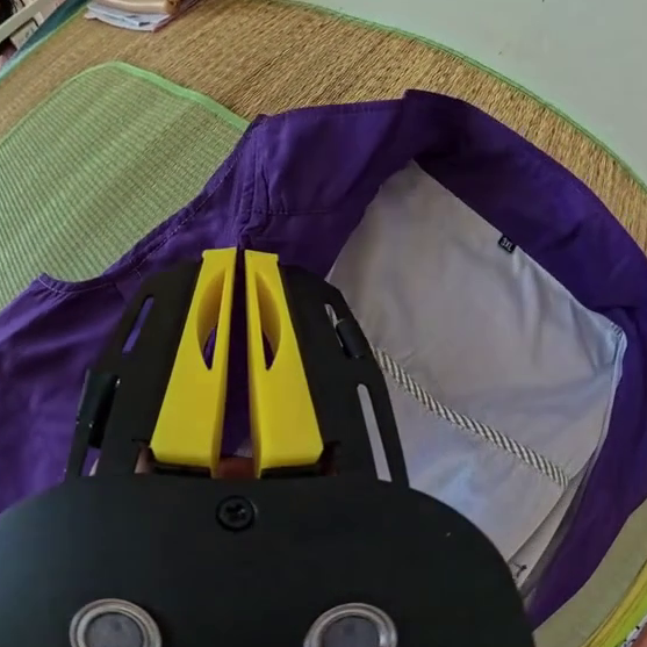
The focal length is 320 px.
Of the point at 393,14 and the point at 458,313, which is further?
the point at 393,14

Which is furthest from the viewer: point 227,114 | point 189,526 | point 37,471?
point 227,114

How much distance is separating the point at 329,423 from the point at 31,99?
0.667 m

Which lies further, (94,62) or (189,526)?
(94,62)

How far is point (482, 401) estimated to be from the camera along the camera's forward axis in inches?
9.09

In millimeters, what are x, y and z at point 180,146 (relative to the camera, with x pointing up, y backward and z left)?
(182, -279, 142)

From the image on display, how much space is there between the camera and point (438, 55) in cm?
31.2

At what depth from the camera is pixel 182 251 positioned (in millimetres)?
250

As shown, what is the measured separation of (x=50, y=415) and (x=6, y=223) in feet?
0.875

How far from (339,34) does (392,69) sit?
0.327 ft

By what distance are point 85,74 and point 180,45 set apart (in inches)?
6.89

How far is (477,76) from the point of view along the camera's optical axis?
1.007 ft

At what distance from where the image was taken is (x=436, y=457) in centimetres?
21.0

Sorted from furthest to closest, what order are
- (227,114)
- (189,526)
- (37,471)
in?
(227,114), (37,471), (189,526)

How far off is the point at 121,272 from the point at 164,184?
10.2 centimetres

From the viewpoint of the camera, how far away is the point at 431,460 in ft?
0.688

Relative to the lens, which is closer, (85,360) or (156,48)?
(85,360)

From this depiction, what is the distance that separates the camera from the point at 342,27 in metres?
0.326

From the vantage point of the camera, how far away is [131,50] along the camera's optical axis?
0.326 meters

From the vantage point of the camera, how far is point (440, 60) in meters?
0.310

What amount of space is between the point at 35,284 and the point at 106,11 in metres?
0.623

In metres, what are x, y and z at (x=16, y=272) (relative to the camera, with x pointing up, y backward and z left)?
(0.042, -0.247, 0.333)

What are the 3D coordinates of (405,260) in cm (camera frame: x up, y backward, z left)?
(4.6, -25.3, -6.6)
